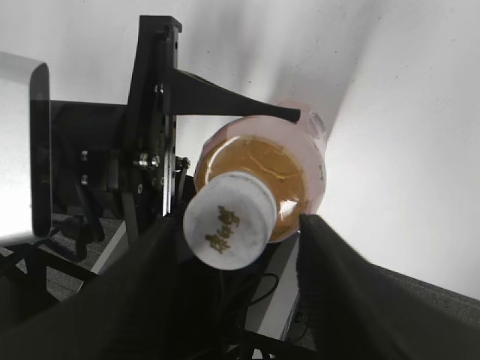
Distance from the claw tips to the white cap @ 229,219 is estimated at 0.3 inches.
